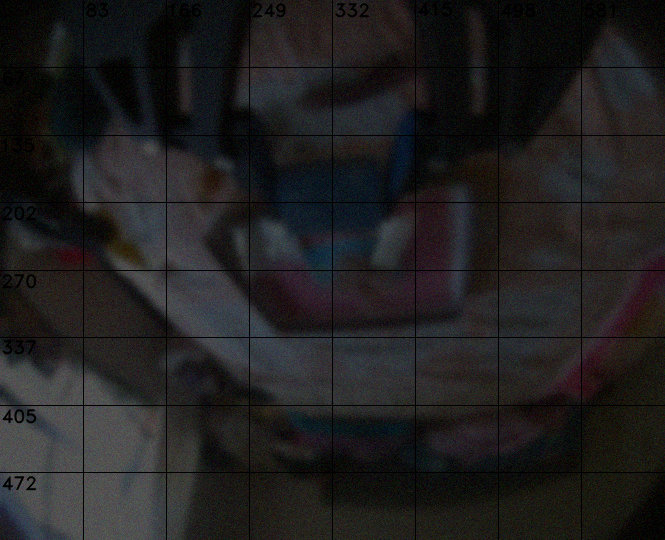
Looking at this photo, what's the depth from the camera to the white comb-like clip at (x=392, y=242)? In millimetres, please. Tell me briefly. It's about 257mm away.
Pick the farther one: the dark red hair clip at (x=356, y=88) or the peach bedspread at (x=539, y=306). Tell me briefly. the peach bedspread
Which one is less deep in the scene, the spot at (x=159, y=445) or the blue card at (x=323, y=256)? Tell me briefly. The blue card at (x=323, y=256) is closest.
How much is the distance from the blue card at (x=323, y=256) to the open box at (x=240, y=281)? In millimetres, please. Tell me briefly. roughly 128mm
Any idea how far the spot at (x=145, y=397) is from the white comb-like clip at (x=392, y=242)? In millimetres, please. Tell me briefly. I'd say 1912mm.
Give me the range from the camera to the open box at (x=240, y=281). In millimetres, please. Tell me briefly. Depth: 355mm.
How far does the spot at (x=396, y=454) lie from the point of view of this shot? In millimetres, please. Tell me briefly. Roughly 1529mm from the viewpoint.
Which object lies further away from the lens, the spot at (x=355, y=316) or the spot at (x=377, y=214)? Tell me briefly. The spot at (x=355, y=316) is the farther one.
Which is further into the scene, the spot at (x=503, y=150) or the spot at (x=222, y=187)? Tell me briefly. The farther one is the spot at (x=222, y=187).
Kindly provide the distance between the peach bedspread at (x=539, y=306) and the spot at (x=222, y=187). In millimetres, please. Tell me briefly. 539mm
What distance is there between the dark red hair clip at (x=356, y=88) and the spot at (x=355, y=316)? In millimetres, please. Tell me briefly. 326mm or so.
